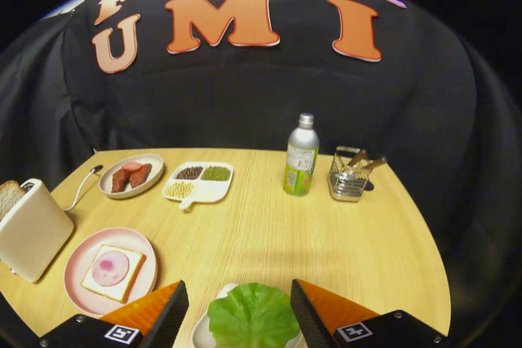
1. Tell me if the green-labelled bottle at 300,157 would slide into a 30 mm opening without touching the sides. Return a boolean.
false
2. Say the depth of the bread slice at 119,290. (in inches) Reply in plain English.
From the lens, the bread slice at 119,290 is about 10 in away.
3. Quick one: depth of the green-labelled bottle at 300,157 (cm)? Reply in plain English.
The camera sees the green-labelled bottle at 300,157 at a depth of 36 cm.
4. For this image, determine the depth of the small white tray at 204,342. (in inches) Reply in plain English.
From the lens, the small white tray at 204,342 is about 8 in away.
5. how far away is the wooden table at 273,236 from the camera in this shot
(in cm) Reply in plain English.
In camera coordinates, the wooden table at 273,236 has a depth of 36 cm.
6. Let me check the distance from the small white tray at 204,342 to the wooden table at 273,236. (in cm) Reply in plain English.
A straight line from the small white tray at 204,342 to the wooden table at 273,236 would be 23 cm long.
